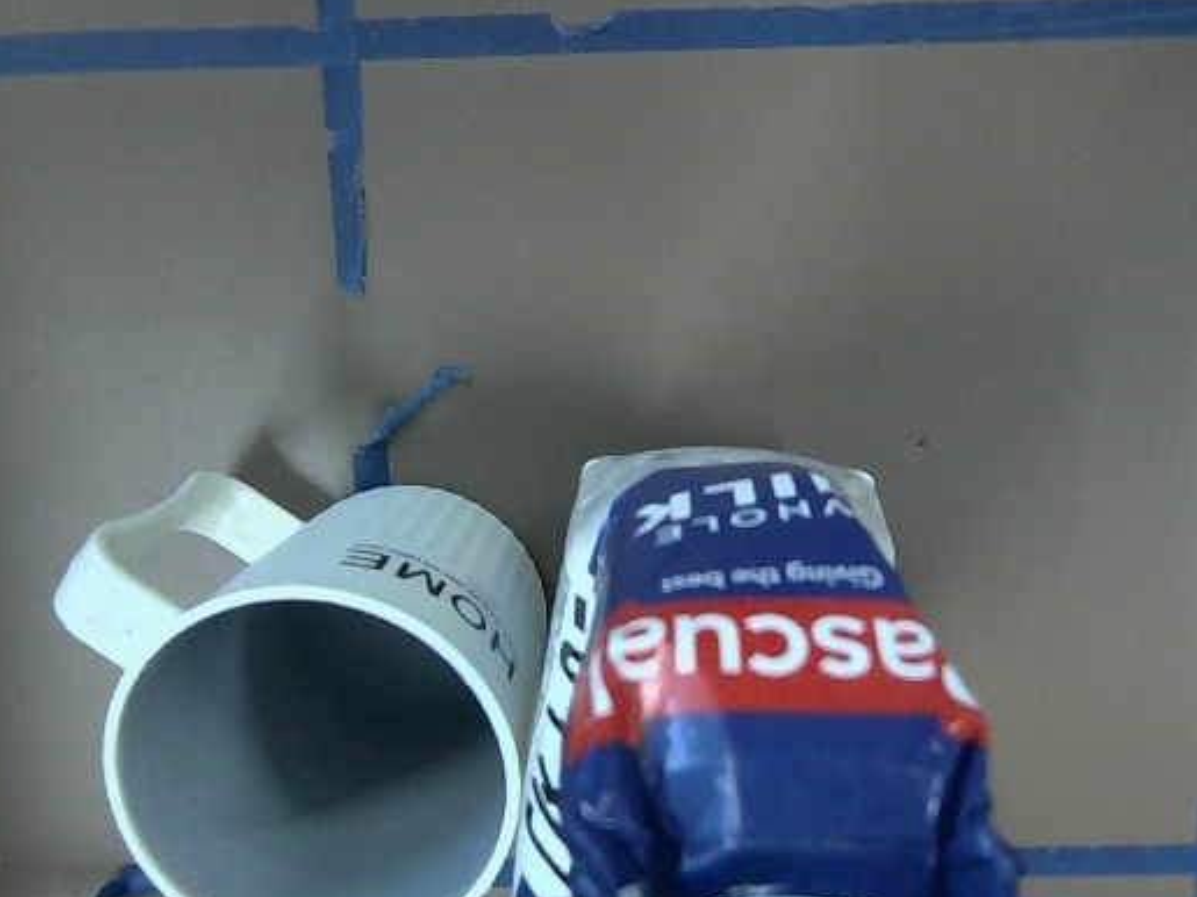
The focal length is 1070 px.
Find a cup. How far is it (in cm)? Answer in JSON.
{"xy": [314, 740], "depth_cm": 28.2}
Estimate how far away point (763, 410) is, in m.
0.292
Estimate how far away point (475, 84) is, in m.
0.275
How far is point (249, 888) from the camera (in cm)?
23.1
